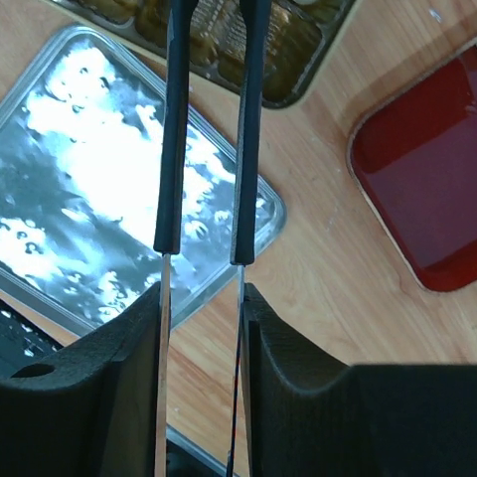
**Question:** Please estimate the fingertips' distance from the red tray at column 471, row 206.
**Answer:** About 254 millimetres from the red tray.

